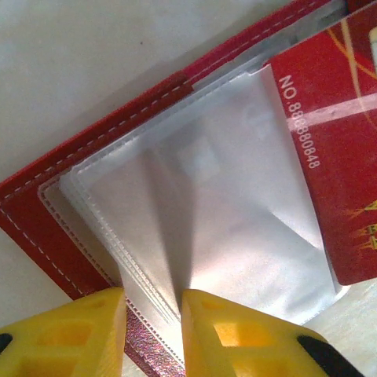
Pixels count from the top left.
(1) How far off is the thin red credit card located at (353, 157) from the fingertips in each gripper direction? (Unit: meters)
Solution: Right: 0.052 m, up: 0.045 m, forward: 0.007 m.
